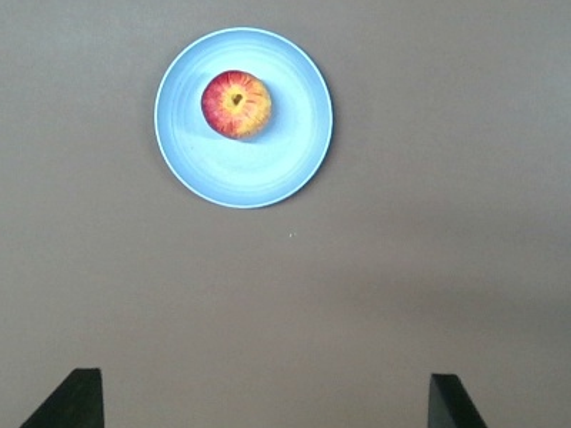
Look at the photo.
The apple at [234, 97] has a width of 7.1 cm.
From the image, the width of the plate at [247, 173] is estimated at 19.9 cm.
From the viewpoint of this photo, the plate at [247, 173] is 63.5 cm away.
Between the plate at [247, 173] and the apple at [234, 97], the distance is 9.8 cm.
